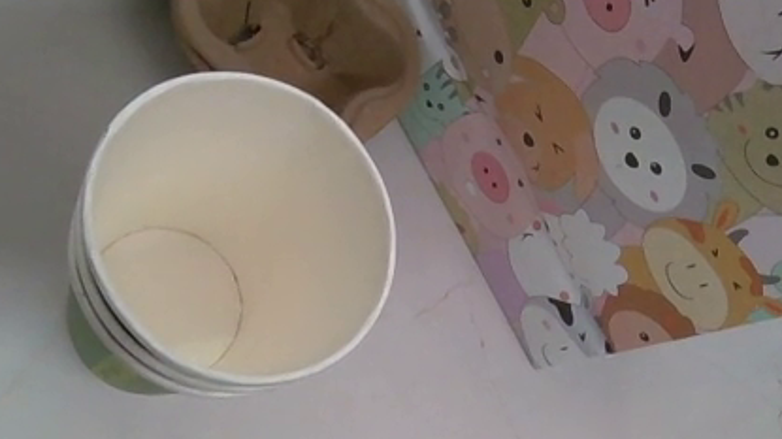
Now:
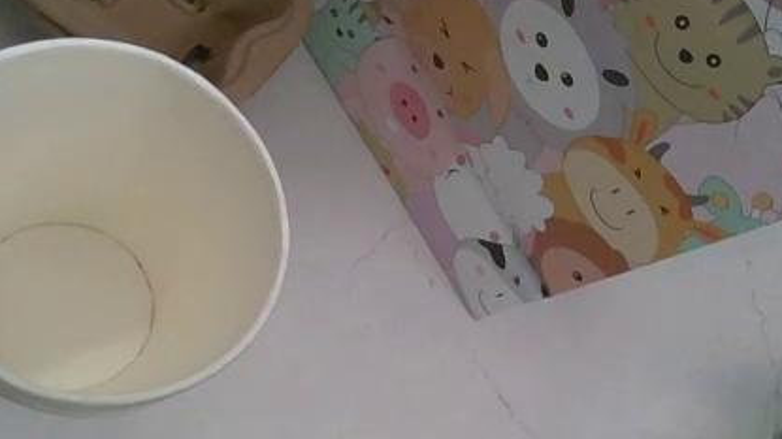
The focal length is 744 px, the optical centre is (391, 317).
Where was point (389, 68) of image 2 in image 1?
[474, 139]
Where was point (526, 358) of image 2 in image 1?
[558, 432]
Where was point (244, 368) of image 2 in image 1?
[302, 391]
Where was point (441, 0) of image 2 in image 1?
[539, 93]
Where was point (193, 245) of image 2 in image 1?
[295, 266]
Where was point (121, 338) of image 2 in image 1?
[208, 339]
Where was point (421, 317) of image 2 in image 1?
[468, 375]
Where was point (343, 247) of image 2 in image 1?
[408, 298]
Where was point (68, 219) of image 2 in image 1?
[184, 227]
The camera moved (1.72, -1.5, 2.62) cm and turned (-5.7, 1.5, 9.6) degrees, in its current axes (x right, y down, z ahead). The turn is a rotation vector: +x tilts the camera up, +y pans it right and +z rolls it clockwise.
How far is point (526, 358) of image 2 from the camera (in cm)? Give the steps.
Match in image 1: (558, 432)
Lens distortion: small
With the camera's turn undone = (558, 432) rotated by (5.7, -1.5, -9.6) degrees = (547, 330)
Shift in y = 330 - 358 = -28 px
Pixels from centre = 330 - 317 = 13 px
Depth = (focal length * move down - pixels from centre * move ahead) / shift = (744 * (-1.5) - 13 * 2.62) / (-28) = (-1116 - 34.06) / (-28) = -1150.06 / (-28) = 41.1 cm
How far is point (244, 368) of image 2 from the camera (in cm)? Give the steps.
Match in image 1: (302, 391)
Lens distortion: small
With the camera's turn undone = (302, 391) rotated by (5.7, -1.5, -9.6) degrees = (290, 333)
Shift in x = 290 - 244 = 46 px
Pixels from centre = 290 - 391 = -101 px
Depth = (focal length * move right - pixels from centre * move ahead) / shift = (744 * 1.72 - (-101) * 2.62) / 46 = (1279.68 - (-264.62)) / 46 = 1544.3 / 46 = 33.6 cm
